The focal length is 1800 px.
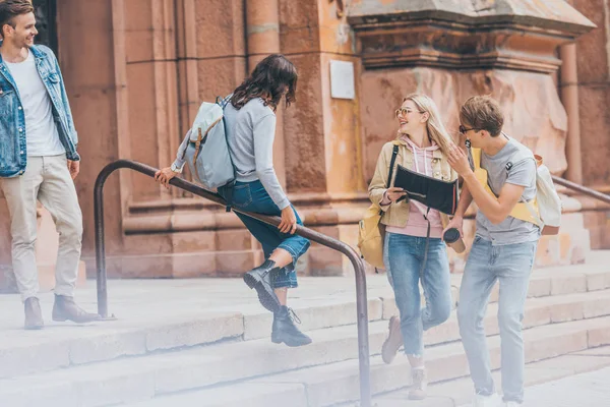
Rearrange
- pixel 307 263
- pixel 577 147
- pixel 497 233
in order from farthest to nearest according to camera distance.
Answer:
pixel 577 147, pixel 307 263, pixel 497 233

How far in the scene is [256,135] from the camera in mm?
9492

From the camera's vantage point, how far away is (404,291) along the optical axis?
9580 mm

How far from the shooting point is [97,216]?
35.1ft

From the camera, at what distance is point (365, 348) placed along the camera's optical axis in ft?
30.4

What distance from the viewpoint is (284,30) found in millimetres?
16134

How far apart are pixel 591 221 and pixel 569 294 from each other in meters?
5.72

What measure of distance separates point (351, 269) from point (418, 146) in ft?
19.9

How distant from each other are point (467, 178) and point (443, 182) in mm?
508

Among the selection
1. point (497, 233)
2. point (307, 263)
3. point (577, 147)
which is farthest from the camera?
point (577, 147)

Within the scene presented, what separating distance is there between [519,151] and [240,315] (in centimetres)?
220

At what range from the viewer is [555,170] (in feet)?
58.0

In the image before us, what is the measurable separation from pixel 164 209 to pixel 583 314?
4.19 m

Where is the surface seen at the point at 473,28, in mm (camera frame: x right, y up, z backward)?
(1535, 1590, -16445)

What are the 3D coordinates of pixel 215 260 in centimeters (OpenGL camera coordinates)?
(-80, -51, -1600)

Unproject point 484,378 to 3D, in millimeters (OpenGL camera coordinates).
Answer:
(903, -878, -9077)

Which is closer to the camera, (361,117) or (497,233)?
(497,233)

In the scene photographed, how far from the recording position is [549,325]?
13.4 m

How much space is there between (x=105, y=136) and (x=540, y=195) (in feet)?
25.1

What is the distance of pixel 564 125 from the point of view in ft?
58.3

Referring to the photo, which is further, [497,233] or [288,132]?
[288,132]

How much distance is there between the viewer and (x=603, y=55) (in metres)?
20.4

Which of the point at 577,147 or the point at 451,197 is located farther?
the point at 577,147
